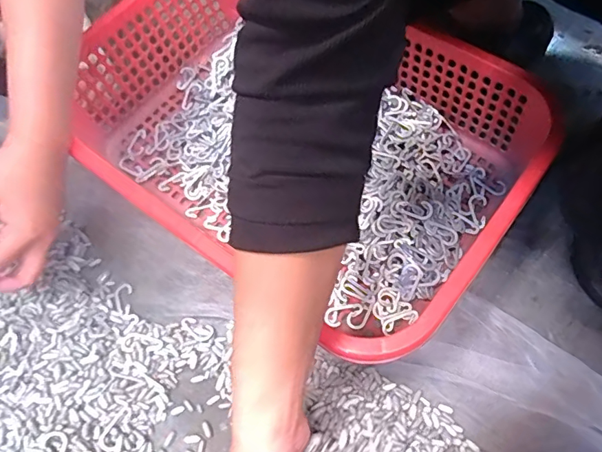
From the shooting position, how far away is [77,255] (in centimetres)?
52.7

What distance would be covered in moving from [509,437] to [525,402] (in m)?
0.039

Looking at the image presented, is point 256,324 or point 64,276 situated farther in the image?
point 64,276

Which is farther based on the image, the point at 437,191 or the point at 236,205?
the point at 437,191

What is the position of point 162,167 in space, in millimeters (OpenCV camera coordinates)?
(-150, -65, 552)

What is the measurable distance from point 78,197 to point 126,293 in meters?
0.129

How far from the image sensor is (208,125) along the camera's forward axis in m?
0.551

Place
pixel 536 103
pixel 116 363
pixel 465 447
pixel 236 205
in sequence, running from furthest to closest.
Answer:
pixel 116 363
pixel 536 103
pixel 465 447
pixel 236 205

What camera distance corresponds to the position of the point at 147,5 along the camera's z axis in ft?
1.795

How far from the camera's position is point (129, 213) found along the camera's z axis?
1.704ft

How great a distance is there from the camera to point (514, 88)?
1.356 feet

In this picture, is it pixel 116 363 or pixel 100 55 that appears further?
pixel 100 55

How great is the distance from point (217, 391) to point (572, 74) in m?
0.524

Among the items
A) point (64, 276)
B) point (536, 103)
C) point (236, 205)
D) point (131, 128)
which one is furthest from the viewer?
point (131, 128)

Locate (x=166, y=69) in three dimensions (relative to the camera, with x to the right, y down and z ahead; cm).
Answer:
(-15.7, -18.9, 60.4)

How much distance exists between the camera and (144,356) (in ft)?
1.468

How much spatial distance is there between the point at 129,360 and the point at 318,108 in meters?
0.314

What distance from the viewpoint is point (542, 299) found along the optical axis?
408 millimetres

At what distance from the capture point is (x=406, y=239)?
0.433 m

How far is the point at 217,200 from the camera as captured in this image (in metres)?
0.518

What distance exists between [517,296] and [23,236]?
42.7cm

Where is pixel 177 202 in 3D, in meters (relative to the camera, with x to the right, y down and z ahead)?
(-0.131, -0.025, 0.538)

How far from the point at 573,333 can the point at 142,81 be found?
54.2 centimetres
